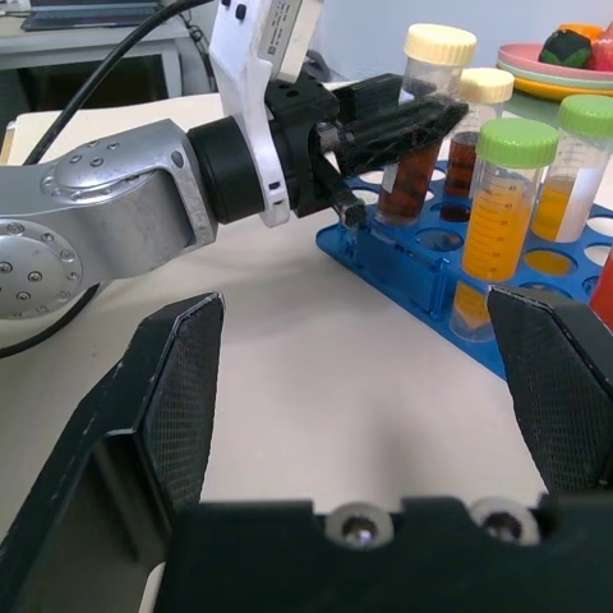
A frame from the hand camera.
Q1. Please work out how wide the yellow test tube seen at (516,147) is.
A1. Maybe 2.7 centimeters.

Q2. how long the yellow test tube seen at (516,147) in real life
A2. Probably 7.6 centimeters.

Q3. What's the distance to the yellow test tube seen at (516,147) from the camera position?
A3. Close to 21.0 centimeters.

